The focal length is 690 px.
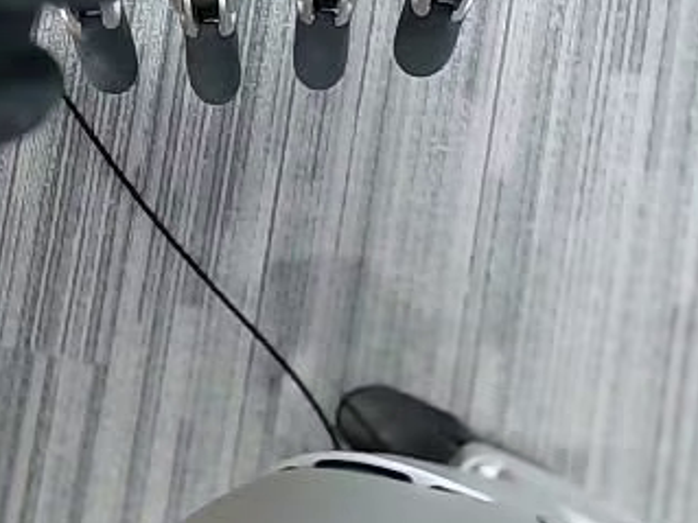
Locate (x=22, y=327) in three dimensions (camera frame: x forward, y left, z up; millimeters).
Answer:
(600, 301, -63)

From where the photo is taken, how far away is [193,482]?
59.9 centimetres

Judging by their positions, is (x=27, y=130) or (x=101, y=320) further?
(x=101, y=320)

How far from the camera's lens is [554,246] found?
0.608 meters

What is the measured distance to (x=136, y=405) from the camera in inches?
23.63

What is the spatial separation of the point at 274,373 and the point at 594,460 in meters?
0.255

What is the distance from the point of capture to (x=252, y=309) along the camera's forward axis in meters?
0.603

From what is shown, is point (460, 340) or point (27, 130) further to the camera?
point (460, 340)

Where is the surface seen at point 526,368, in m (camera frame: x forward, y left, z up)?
(0.605, -0.137, -0.085)

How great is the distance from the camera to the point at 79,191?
0.604 metres

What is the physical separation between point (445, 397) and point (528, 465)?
0.080 metres

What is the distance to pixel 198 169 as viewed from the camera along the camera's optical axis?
0.606m

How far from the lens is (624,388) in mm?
606

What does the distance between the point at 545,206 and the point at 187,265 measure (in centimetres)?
30.1

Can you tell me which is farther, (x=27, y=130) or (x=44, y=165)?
(x=44, y=165)

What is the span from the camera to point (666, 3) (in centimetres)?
61.4

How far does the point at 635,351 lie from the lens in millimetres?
607

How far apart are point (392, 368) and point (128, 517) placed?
26.9cm

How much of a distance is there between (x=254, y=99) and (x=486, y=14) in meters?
0.203

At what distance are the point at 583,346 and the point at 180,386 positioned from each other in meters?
0.330

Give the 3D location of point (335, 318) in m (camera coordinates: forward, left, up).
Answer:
(0.604, 0.012, -0.049)
